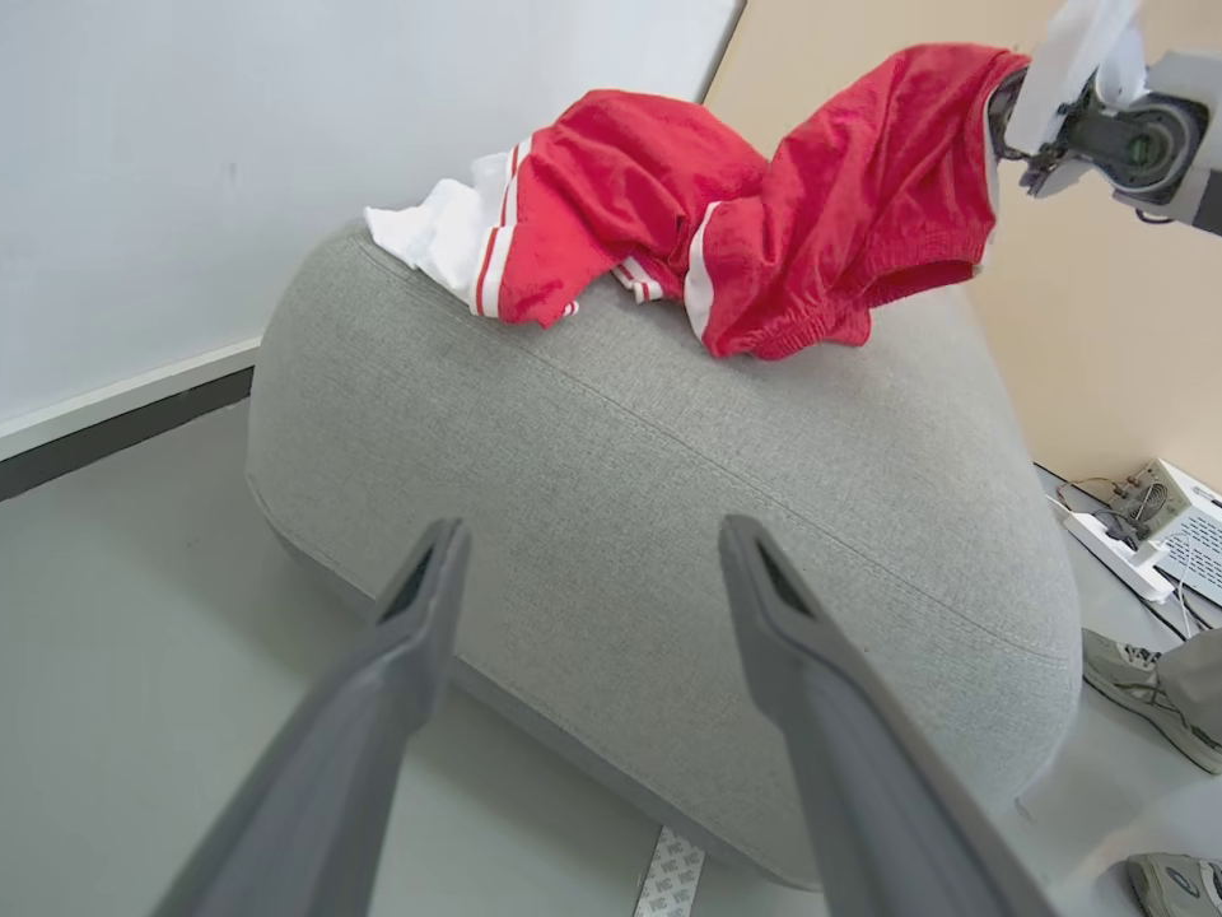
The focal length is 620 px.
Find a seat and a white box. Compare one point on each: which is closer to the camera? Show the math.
Seat: at (654, 483), depth ≈ 33.5 cm
White box: at (1214, 549), depth ≈ 121.2 cm
Comparison: 33.5 < 121.2
Closer: seat
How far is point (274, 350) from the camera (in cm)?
39.5
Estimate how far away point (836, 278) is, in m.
0.347
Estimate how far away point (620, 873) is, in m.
0.473
